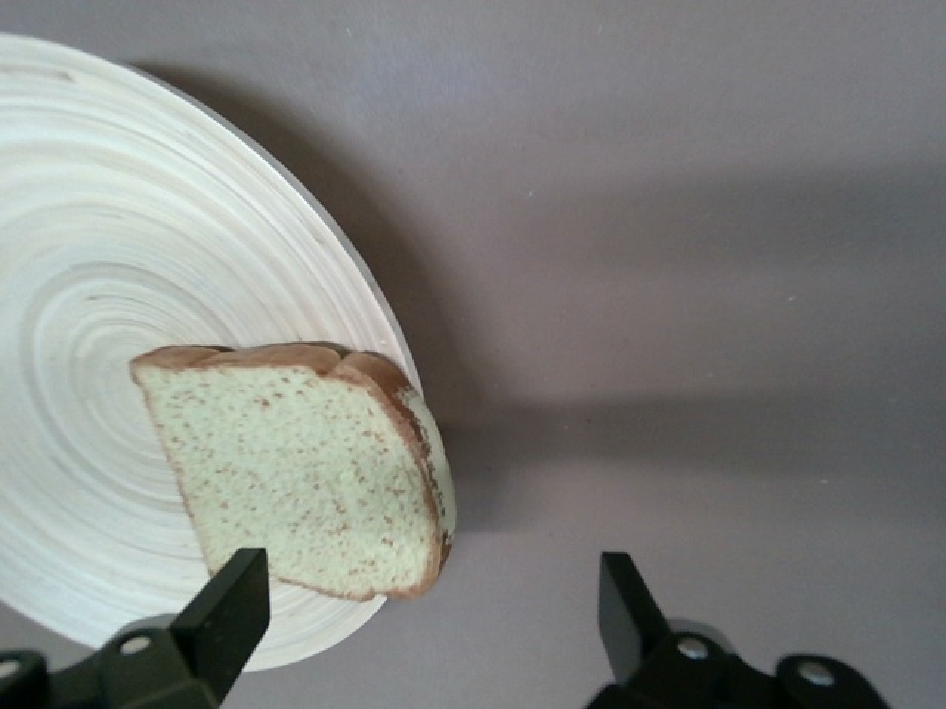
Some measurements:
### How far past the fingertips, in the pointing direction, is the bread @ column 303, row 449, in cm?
Around 6.6 cm.

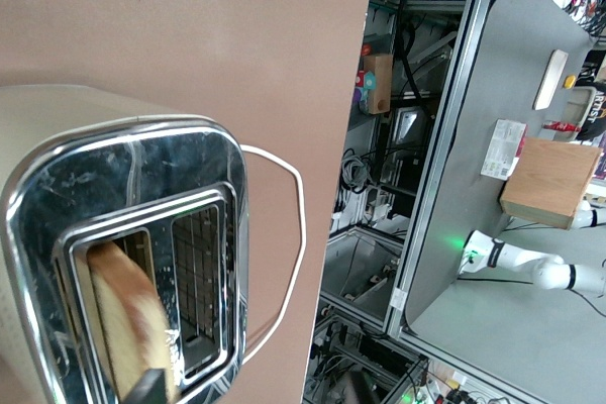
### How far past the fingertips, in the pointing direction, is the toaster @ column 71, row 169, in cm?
Around 3.1 cm.

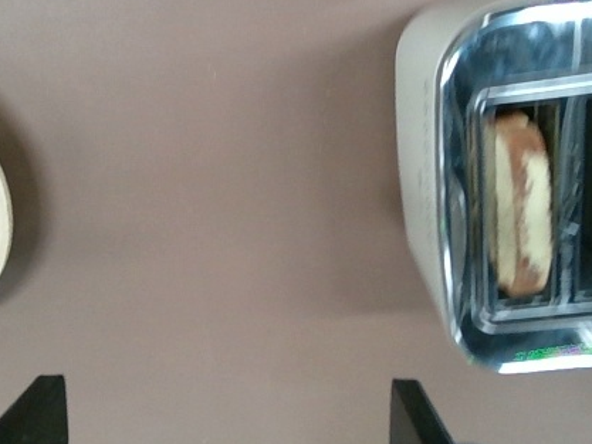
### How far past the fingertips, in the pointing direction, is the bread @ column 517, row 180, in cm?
Around 16.6 cm.

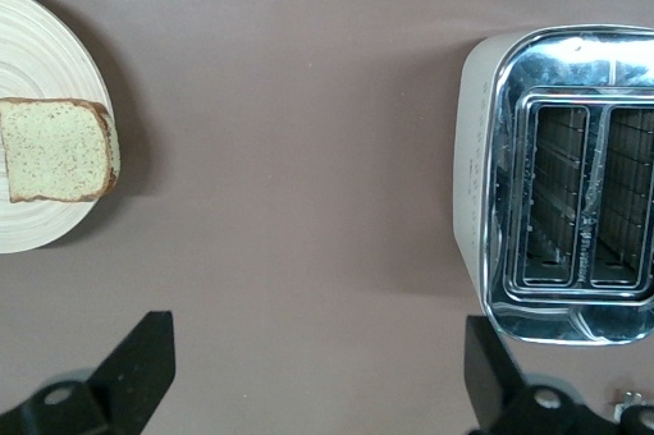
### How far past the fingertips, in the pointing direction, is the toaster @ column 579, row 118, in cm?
Around 21.1 cm.

